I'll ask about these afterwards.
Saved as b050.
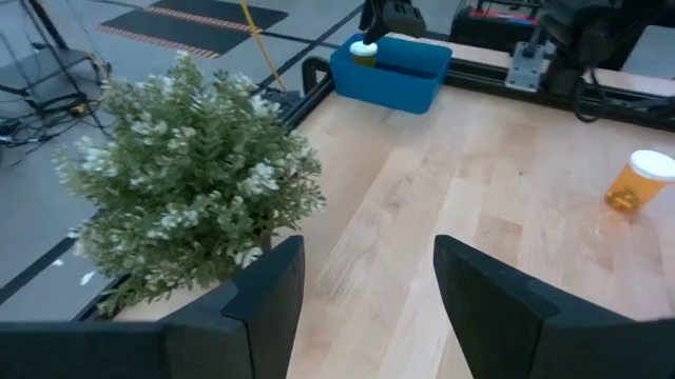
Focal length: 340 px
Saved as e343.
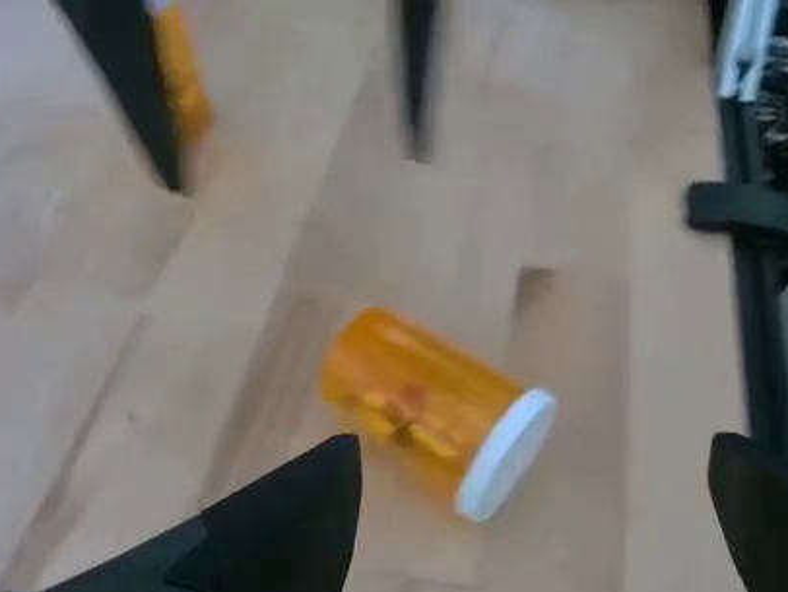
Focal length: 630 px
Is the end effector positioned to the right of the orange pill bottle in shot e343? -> yes
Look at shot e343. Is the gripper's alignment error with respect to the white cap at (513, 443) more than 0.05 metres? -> no
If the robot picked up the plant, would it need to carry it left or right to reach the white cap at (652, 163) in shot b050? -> right
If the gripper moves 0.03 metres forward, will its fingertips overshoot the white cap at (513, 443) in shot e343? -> no
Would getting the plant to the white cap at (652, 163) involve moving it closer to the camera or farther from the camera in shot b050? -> farther
